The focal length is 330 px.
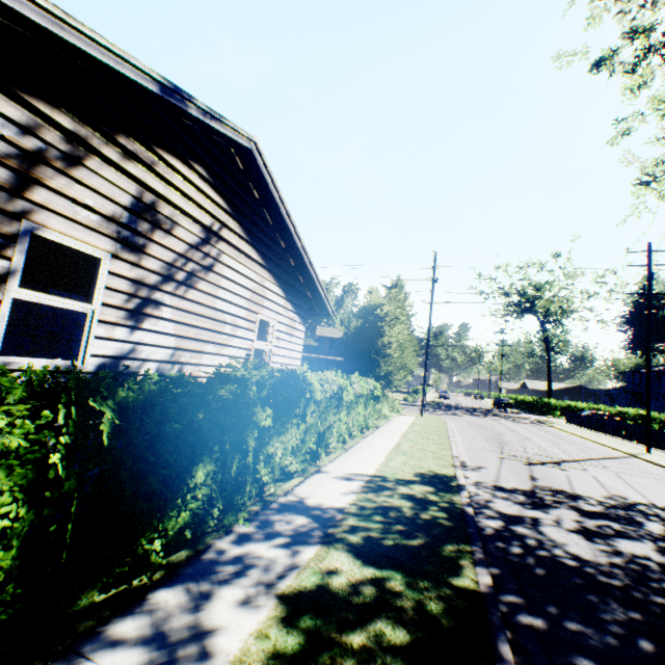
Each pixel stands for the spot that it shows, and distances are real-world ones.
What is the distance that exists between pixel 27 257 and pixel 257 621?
9628mm

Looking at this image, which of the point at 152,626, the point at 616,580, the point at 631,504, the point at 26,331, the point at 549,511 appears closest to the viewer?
the point at 152,626

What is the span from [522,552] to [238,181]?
335 inches

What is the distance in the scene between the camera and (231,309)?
23.9ft

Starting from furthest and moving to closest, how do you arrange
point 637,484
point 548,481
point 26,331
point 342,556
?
point 26,331
point 637,484
point 548,481
point 342,556

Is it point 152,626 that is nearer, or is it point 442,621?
point 152,626

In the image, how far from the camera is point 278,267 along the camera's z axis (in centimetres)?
918

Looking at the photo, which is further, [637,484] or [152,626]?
[637,484]

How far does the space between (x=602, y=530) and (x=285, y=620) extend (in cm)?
660

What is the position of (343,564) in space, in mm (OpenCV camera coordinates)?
(130, 2772, 3969)

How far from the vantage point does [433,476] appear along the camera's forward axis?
8.28 meters

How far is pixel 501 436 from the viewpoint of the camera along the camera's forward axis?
1814 cm

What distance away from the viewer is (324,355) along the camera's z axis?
166 feet

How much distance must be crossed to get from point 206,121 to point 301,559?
21.4 feet

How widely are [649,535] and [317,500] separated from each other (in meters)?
6.42

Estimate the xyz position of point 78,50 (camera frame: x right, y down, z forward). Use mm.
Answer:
(-2749, -3052, 3598)

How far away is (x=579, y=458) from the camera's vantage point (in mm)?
14125

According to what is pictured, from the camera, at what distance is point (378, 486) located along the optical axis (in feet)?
22.9

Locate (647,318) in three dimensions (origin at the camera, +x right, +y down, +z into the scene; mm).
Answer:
(17828, -793, 18797)

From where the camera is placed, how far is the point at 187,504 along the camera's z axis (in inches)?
153

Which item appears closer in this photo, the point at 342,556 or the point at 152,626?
the point at 152,626

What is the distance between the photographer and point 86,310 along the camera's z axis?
4375 mm

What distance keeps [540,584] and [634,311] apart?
94.2 meters
